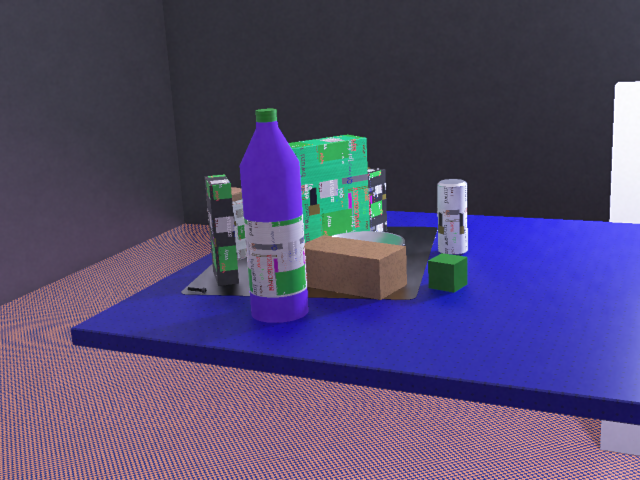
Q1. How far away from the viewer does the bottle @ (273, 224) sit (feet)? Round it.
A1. 4

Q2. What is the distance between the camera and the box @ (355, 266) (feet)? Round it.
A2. 4

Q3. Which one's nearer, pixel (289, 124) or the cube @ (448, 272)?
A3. cube @ (448, 272)

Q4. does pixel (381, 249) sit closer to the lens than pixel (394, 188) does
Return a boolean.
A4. true

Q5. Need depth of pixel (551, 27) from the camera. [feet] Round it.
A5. 14

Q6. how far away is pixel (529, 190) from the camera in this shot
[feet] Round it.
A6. 15

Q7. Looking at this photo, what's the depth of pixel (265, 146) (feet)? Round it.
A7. 4

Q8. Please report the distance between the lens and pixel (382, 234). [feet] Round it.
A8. 5

